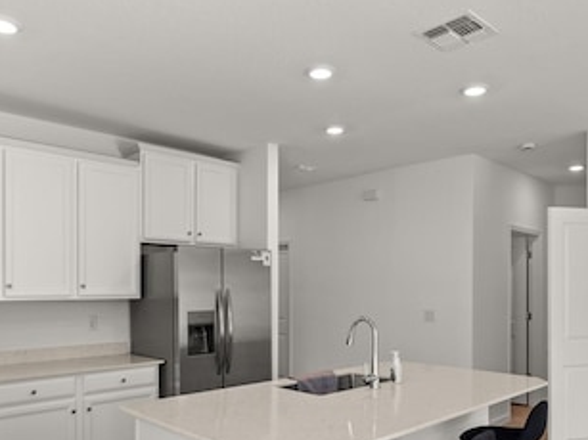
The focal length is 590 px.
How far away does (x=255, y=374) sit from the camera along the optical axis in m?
4.49

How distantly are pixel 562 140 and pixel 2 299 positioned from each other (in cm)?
448

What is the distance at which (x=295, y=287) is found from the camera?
709cm

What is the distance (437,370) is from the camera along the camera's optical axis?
3610 millimetres

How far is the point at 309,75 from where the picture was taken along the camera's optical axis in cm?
346

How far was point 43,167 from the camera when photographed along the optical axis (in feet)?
13.2

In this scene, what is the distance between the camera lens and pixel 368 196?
6.35 meters

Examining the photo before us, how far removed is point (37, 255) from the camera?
3.95 meters

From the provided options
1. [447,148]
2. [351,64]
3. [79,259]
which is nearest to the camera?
[351,64]

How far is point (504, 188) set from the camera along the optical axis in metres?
6.06

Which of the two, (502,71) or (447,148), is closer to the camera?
(502,71)

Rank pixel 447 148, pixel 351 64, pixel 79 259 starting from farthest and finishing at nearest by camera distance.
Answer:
pixel 447 148 > pixel 79 259 > pixel 351 64

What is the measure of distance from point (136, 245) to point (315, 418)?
2.52 metres

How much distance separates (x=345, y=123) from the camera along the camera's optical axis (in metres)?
4.45

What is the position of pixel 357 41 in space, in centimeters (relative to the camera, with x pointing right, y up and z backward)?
(31, 87, -300)

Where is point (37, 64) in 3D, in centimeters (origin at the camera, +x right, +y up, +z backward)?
(-140, 84, -331)

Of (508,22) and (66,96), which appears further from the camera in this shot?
(66,96)

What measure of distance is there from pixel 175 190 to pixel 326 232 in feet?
8.26

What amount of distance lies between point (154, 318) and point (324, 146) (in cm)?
206

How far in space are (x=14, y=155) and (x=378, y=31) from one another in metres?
2.50

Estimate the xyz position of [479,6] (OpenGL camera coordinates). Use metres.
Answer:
(0.81, 0.92, -2.65)

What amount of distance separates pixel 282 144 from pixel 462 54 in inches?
83.9

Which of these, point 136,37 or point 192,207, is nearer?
point 136,37
